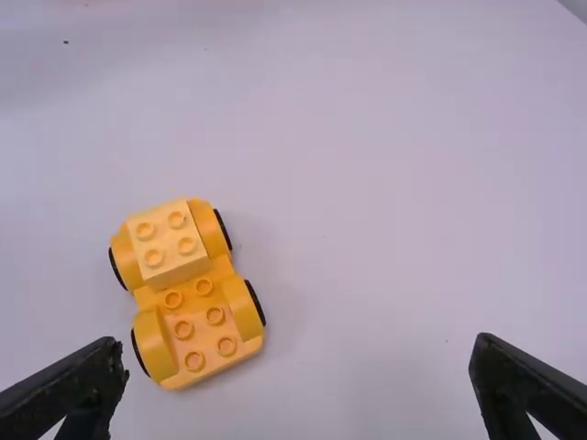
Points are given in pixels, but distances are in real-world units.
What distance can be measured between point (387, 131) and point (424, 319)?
0.142m

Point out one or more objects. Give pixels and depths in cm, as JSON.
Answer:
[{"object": "pale yellow brick", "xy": [168, 243], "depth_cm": 17.5}]

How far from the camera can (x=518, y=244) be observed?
0.229 metres

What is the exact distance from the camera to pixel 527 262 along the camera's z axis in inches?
8.78

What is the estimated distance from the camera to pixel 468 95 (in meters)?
0.296

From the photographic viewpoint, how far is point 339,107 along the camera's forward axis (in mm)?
280

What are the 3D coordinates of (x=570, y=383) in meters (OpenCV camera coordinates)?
(0.051, 0.029, 0.066)

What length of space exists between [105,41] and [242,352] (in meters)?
0.291

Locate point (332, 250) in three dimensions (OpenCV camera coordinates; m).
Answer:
(0.023, 0.016, 0.220)

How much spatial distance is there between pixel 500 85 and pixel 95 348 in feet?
1.139

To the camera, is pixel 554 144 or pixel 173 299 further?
pixel 554 144

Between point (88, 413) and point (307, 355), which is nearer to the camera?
point (88, 413)

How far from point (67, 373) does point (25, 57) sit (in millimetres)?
324

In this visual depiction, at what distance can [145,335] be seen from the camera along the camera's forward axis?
6.29 inches

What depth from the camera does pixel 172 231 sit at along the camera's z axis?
0.179 metres

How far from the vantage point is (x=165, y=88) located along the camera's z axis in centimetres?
28.1

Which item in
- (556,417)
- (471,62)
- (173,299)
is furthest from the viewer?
(471,62)

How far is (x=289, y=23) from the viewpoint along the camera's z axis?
331 mm
